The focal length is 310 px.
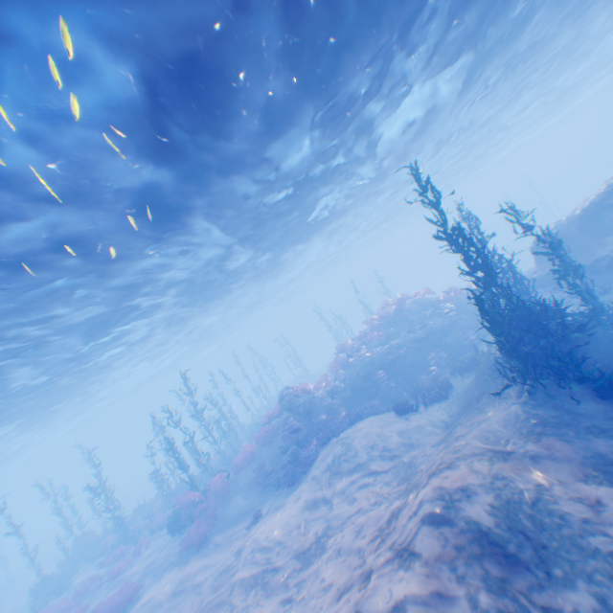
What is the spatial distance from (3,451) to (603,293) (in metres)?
55.5

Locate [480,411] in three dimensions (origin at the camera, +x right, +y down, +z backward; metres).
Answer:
(5.04, 3.04, -8.88)

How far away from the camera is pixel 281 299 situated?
5400 cm

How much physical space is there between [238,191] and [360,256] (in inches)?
2114

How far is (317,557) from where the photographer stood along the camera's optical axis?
799 cm

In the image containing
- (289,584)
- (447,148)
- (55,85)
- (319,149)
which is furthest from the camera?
(447,148)

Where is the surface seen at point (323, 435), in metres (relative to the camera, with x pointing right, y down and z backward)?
(0.82, 6.32, -15.03)

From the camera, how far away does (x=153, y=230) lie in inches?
477

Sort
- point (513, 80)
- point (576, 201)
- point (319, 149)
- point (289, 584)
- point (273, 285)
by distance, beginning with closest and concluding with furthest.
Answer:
1. point (289, 584)
2. point (319, 149)
3. point (513, 80)
4. point (273, 285)
5. point (576, 201)

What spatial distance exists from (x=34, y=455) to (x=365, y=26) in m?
76.7

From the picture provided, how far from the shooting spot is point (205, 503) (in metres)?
16.6

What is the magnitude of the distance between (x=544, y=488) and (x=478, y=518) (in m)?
1.29

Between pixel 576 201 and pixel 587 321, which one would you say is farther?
pixel 576 201

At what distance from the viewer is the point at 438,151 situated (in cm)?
2548

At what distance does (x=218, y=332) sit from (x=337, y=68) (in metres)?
42.2

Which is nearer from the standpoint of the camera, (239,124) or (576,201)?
(239,124)

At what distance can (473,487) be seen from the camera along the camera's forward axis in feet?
17.1

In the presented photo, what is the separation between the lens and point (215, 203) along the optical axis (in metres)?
13.0

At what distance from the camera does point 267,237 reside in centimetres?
2048

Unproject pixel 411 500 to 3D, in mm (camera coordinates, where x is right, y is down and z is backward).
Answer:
(2069, 3827, -6047)

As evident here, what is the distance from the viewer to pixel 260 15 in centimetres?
687

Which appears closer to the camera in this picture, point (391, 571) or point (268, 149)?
point (391, 571)

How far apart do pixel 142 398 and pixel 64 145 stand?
80307 mm
